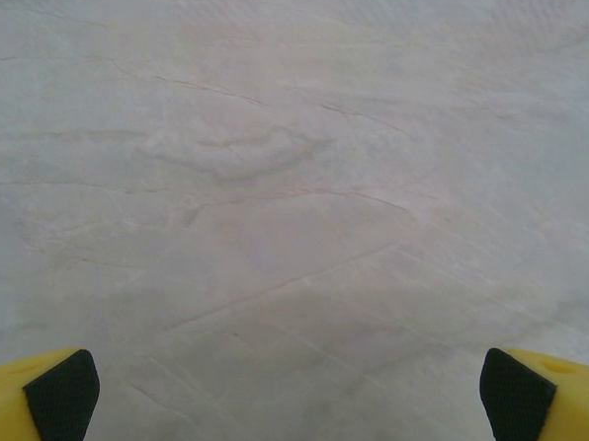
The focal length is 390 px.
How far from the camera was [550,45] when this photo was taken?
27.8 cm

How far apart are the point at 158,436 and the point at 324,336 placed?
6.5 cm

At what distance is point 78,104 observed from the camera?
21.7 cm

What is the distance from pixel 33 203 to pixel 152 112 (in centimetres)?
7.8

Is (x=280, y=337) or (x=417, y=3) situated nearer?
(x=280, y=337)

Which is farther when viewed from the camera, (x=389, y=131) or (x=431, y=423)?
(x=389, y=131)

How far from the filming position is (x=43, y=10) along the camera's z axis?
0.907 feet

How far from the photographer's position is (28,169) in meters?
0.19

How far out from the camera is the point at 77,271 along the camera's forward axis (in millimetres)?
155

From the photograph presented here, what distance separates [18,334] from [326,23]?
0.27 metres

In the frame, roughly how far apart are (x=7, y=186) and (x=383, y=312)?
7.11 inches

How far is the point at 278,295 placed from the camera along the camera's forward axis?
6.07 inches

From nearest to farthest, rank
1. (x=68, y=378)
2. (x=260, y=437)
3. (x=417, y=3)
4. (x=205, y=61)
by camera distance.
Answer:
(x=68, y=378)
(x=260, y=437)
(x=205, y=61)
(x=417, y=3)

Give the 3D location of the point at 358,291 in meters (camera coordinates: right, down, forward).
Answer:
(0.026, 0.029, 0.157)

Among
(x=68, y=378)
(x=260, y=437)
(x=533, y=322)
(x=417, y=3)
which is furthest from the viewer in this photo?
(x=417, y=3)

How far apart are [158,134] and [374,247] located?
12.6cm

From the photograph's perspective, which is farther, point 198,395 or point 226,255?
point 226,255

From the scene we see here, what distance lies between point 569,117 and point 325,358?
0.681 ft

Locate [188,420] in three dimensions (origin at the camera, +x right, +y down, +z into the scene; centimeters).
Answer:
(-3.5, 6.6, 12.6)

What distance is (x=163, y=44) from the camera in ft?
0.84

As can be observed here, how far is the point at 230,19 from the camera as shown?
0.921 feet

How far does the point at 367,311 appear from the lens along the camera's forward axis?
0.499 ft

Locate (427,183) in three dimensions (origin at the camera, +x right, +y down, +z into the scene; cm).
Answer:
(6.6, -1.8, 19.4)
